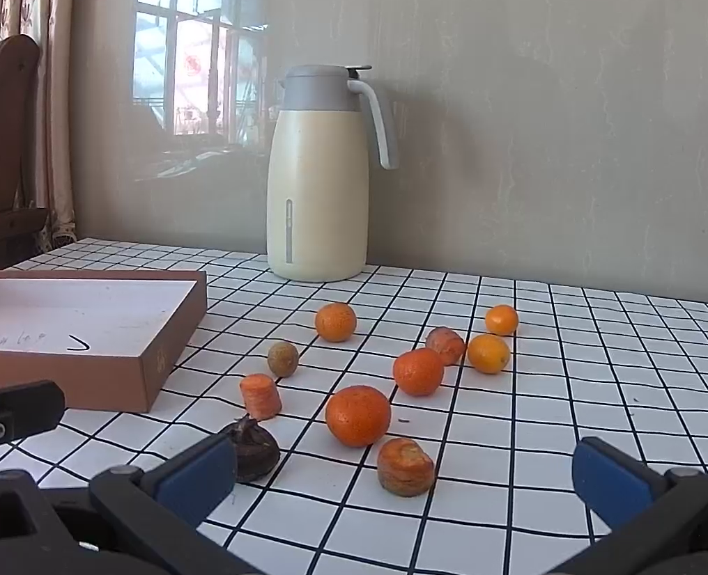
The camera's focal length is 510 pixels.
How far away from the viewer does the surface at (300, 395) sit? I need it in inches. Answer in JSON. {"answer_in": 15.6}
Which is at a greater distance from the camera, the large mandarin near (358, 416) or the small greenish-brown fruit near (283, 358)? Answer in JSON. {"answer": "small greenish-brown fruit"}
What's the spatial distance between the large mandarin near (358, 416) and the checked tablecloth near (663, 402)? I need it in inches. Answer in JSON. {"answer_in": 10.3}
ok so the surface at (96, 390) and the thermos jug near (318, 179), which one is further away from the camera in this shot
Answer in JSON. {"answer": "thermos jug near (318, 179)"}
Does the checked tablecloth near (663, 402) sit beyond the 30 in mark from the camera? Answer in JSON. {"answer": false}
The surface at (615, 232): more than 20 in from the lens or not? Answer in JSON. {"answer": true}
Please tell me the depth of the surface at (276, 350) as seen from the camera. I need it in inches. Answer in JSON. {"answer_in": 16.5}
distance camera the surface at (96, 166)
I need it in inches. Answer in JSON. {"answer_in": 34.9}
